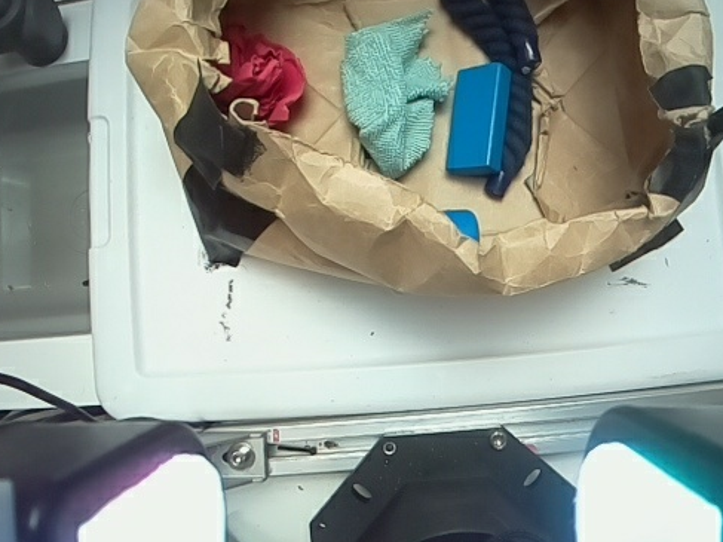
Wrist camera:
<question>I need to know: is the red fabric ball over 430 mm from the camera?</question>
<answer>no</answer>
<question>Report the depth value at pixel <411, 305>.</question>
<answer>It's 280 mm away.</answer>
